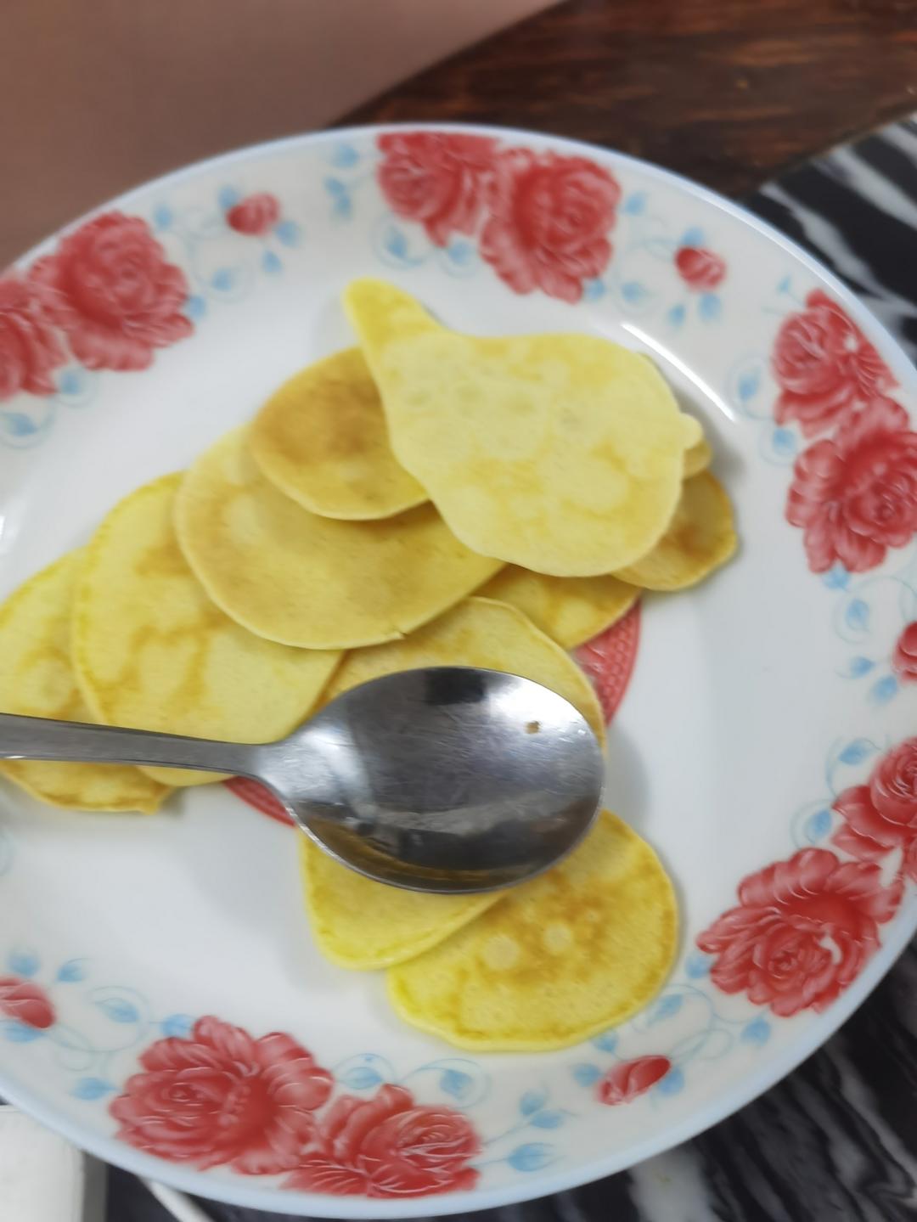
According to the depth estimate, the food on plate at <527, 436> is 0.26 m from the camera.
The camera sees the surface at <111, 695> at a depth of 0.25 m.
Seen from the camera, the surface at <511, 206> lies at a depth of 0.28 m.
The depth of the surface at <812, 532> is 0.25 m.
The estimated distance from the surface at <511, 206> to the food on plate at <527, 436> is 0.06 m.
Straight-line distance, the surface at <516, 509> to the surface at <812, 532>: 0.06 m.
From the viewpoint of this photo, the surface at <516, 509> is 0.25 m away.
